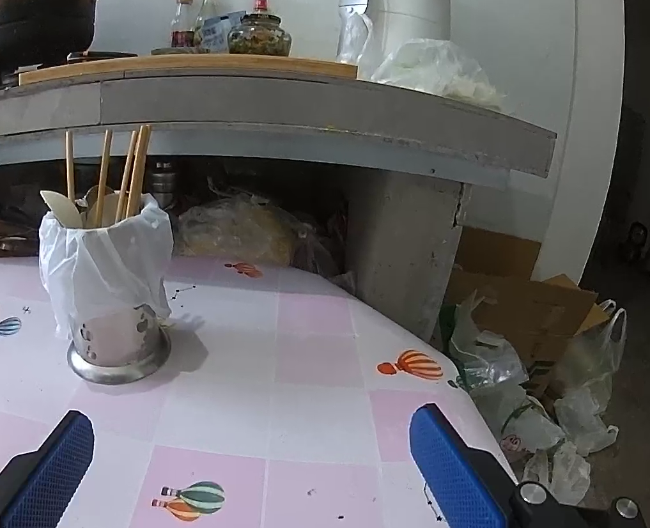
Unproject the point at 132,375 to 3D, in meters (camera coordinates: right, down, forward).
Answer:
(-0.192, 0.112, 0.350)

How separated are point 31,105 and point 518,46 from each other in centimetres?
119.1

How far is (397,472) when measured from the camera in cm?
30.6

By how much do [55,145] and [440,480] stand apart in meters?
0.58

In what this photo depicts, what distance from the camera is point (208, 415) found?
0.33 m

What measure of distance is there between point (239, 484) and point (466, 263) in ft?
3.44

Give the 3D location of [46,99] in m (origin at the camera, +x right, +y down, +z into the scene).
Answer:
(-0.338, -0.225, 0.378)

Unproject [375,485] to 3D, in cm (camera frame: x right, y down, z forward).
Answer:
(5.0, 18.2, 29.1)

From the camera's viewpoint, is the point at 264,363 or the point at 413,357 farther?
the point at 413,357

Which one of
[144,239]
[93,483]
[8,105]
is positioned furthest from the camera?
[8,105]

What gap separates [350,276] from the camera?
690 mm

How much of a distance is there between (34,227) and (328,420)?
0.76 metres

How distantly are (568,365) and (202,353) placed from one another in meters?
1.17

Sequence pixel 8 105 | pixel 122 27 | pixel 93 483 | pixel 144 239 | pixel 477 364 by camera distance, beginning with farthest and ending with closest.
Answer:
pixel 122 27 → pixel 477 364 → pixel 8 105 → pixel 144 239 → pixel 93 483

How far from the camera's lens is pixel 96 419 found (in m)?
0.29

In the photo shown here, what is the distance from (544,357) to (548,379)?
0.377 ft

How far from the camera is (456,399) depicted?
1.353ft

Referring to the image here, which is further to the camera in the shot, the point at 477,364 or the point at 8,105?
the point at 477,364

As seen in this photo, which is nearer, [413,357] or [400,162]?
[413,357]

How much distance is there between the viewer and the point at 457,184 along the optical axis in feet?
1.82

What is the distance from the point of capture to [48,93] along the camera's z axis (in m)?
0.38

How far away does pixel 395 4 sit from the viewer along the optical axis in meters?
0.64

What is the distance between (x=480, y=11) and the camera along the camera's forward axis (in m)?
0.89
